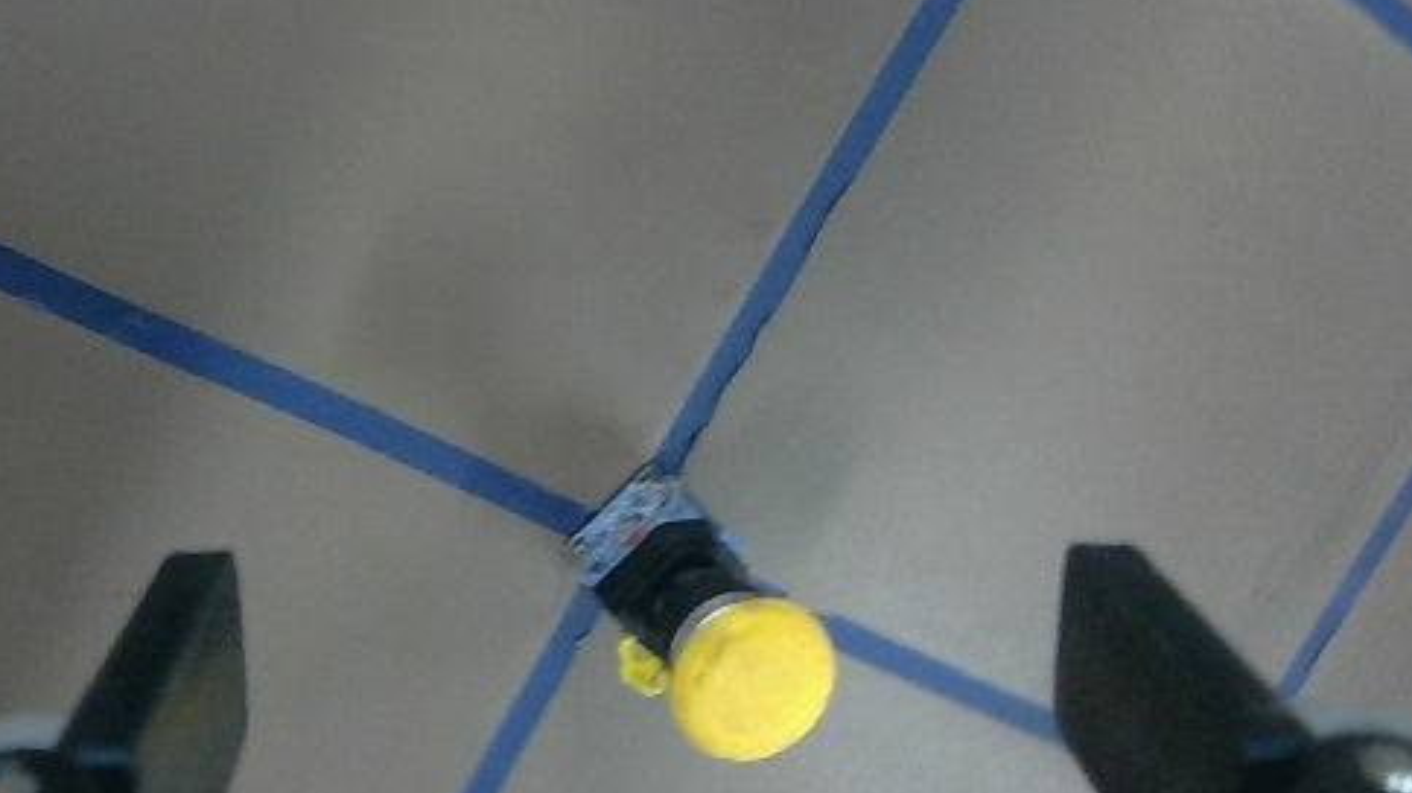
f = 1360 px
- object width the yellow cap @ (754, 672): 40 mm.
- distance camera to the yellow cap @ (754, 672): 327 mm.
